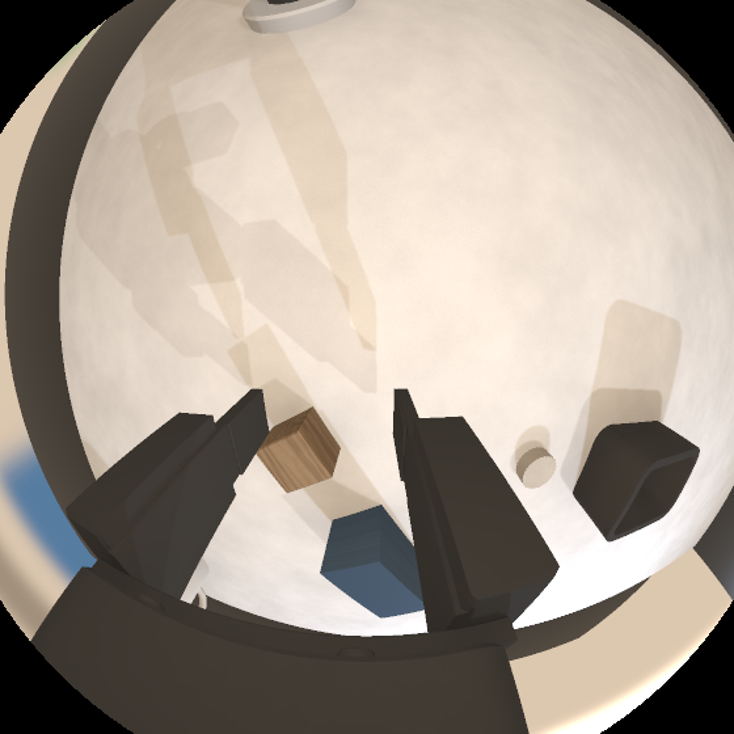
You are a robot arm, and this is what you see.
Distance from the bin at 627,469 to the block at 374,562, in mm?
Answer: 166 millimetres
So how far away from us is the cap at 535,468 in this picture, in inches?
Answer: 5.5 inches
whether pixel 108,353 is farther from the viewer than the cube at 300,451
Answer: yes
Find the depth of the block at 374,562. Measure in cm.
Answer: 12.0 centimetres
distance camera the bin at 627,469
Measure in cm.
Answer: 10.5 centimetres
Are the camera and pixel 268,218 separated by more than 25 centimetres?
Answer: no
